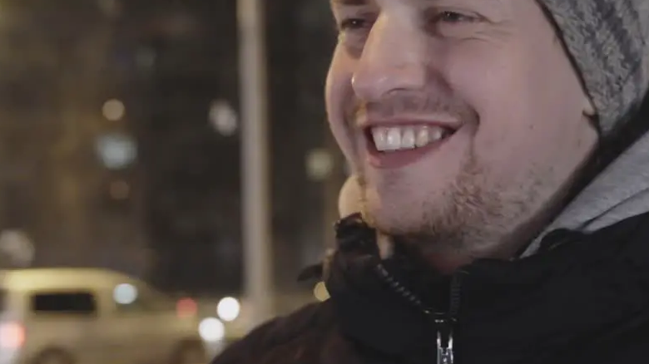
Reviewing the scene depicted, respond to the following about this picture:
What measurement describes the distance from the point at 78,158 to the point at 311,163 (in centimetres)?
787

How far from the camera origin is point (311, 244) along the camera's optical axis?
101 ft

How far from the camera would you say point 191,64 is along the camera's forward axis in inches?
1270

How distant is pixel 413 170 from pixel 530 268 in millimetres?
232

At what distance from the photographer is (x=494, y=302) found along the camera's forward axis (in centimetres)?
135

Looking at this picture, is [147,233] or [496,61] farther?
[147,233]

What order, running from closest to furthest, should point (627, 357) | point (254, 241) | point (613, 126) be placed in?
point (627, 357) < point (613, 126) < point (254, 241)

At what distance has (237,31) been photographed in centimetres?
3081

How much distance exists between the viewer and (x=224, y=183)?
32172 mm

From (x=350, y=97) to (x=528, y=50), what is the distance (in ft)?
0.96

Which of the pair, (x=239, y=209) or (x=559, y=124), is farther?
(x=239, y=209)

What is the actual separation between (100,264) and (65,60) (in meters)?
6.65

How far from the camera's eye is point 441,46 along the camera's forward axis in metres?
1.44

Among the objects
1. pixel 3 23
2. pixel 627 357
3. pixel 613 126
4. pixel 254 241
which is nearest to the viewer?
pixel 627 357

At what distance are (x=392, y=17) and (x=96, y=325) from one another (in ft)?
39.0

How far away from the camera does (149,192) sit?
32758 millimetres

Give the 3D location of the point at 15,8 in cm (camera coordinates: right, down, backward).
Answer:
(-975, -547, -3124)

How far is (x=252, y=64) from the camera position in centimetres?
711

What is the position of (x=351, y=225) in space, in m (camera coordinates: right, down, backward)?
(0.05, 0.07, -1.68)

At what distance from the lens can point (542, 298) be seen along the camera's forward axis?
1.33 meters

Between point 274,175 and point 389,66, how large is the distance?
28.7m

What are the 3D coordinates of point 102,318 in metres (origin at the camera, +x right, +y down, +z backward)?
(-2.87, 1.77, -12.83)

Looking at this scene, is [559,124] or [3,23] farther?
[3,23]
